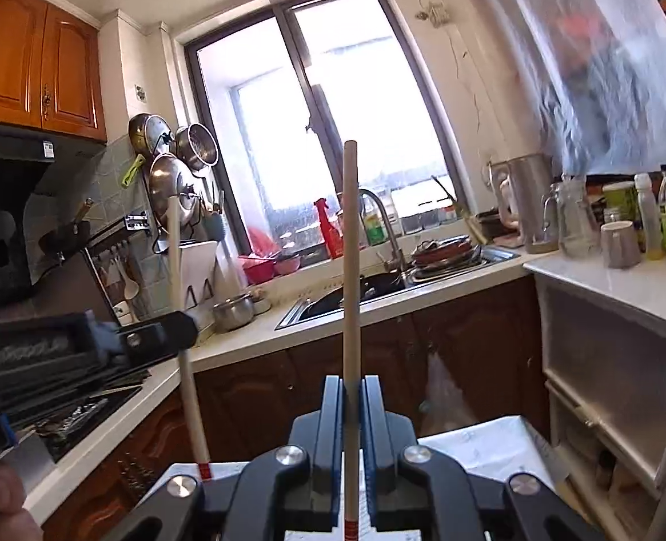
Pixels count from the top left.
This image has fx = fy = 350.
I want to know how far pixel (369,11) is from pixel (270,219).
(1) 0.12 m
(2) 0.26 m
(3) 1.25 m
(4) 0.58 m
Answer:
3
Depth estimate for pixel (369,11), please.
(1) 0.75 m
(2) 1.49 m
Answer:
2
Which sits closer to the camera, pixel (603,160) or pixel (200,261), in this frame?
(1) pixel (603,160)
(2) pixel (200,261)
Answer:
1
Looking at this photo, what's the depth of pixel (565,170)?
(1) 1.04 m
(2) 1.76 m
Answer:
1
